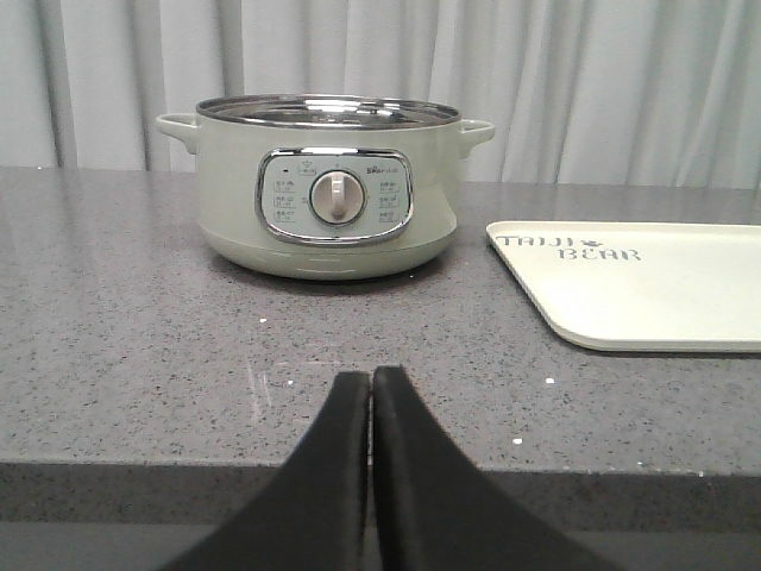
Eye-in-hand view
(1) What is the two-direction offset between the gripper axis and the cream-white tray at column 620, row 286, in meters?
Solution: It's 0.220 m to the right and 0.132 m down in the gripper's frame.
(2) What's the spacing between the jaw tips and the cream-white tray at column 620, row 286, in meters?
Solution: About 0.434 m from the cream-white tray at column 620, row 286.
